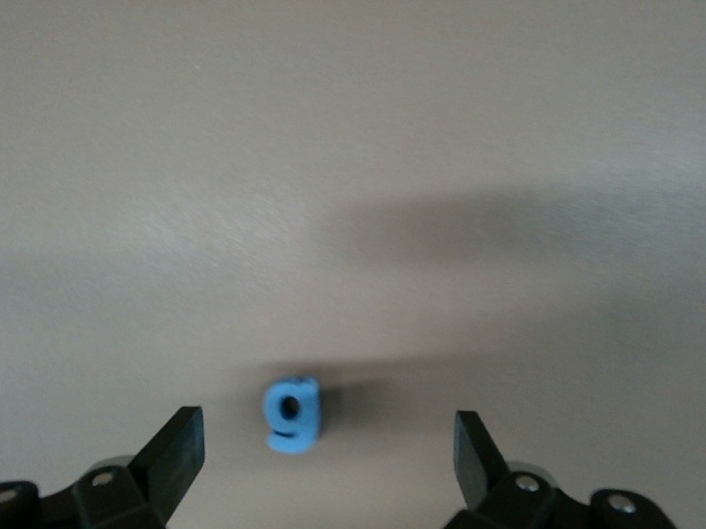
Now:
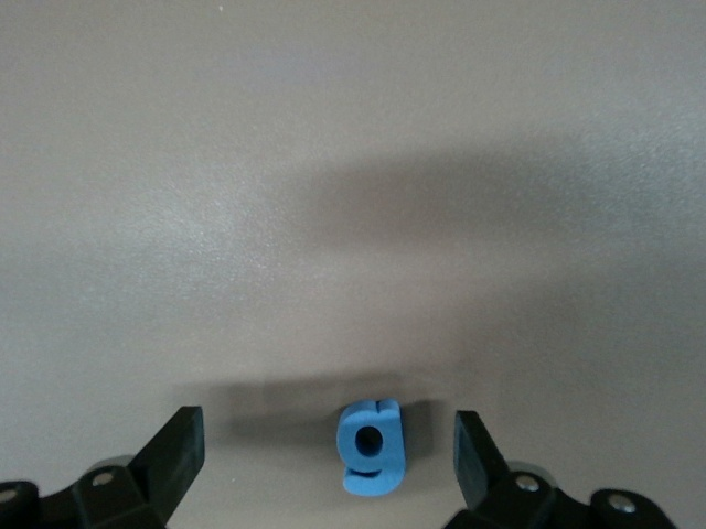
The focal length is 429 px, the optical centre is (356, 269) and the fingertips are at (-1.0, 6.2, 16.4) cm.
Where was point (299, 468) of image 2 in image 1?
[235, 428]
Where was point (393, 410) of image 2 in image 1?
[310, 385]
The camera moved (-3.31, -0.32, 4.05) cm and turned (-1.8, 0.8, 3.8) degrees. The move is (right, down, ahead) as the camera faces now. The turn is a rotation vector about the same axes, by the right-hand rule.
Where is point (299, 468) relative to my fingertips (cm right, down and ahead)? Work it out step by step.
Match in image 1: (235, 428)
Lens distortion: small
Corrected for the turn = (235, 428) rotated by (1.8, -0.8, -3.8) degrees = (240, 421)
Shift in x = 240 - 299 = -59 px
Pixels from centre = 240 - 356 = -116 px
Depth = (focal length * move right - pixels from centre * move ahead) / shift = (429 * (-3.31) - (-116) * 4.05) / (-59) = (-1419.99 - (-469.8)) / (-59) = -950.19 / (-59) = 16.1 cm
Right of the camera = (x - centre x) * depth / focal length = (299 - 356) * 16.1 / 429 = -2.1 cm
Down from the camera = (y - centre y) * depth / focal length = (468 - 269) * 16.1 / 429 = 7.5 cm
Offset = (right, down, depth) - fingertips = (-2.1, 7.5, 16.1) - (-1.0, 6.2, 16.4) = (-1.1, 1.3, -0.3) cm
Would the fingertips close on that exact spot? maybe
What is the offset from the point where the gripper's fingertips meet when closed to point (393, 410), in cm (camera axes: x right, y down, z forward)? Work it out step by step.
Match in image 1: (310, 385)
Lens distortion: small
Corrected for the turn = (310, 385) rotated by (1.8, -0.8, -3.8) degrees = (312, 374)
Shift in x = 312 - 393 = -81 px
Pixels from centre = 312 - 356 = -44 px
Depth = (focal length * move right - pixels from centre * move ahead) / shift = (429 * (-3.31) - (-44) * 4.05) / (-81) = (-1419.99 - (-178.2)) / (-81) = -1241.79 / (-81) = 15.3 cm
Right of the camera = (x - centre x) * depth / focal length = (393 - 356) * 15.3 / 429 = 1.3 cm
Down from the camera = (y - centre y) * depth / focal length = (410 - 269) * 15.3 / 429 = 5.0 cm
Offset = (right, down, depth) - fingertips = (1.3, 5.0, 15.3) - (-1.0, 6.2, 16.4) = (2.3, -1.2, -1.1) cm
Would the fingertips close on that exact spot? maybe
